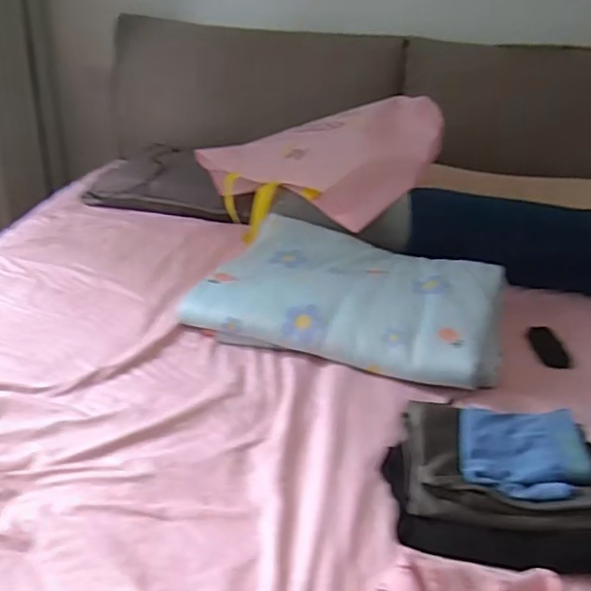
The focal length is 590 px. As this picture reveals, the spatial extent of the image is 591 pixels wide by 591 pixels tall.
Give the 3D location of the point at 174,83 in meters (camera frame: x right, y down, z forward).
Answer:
(-0.341, -0.596, 1.647)

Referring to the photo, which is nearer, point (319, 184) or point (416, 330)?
point (416, 330)

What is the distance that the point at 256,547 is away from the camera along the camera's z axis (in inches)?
24.77

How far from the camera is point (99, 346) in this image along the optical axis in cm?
97.4

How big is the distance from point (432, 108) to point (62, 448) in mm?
1098

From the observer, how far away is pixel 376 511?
0.68 metres

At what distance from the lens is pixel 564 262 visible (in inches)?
50.89

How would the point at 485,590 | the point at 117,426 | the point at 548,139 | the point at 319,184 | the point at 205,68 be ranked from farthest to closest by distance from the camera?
the point at 548,139
the point at 205,68
the point at 319,184
the point at 117,426
the point at 485,590

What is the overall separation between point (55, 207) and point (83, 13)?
2.455ft

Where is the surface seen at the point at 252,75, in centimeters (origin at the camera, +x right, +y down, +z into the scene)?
(-12.3, -62.0, 165.7)

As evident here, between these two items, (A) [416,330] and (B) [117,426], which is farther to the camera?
(A) [416,330]

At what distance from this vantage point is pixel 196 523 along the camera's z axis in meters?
0.65

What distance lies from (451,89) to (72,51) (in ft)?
4.01

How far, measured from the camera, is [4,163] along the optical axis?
177.7 centimetres

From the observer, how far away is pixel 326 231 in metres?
1.22

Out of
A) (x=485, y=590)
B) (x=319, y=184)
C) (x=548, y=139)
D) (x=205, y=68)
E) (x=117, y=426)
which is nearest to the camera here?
(x=485, y=590)

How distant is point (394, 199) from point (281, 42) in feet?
2.24

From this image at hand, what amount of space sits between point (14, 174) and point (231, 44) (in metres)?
0.80

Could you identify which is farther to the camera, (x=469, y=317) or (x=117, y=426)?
(x=469, y=317)

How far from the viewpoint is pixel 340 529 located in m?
0.65

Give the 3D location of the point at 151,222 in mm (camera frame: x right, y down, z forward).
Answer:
(-368, -187, 1502)

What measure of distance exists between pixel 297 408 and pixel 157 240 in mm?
707

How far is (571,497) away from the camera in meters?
0.65
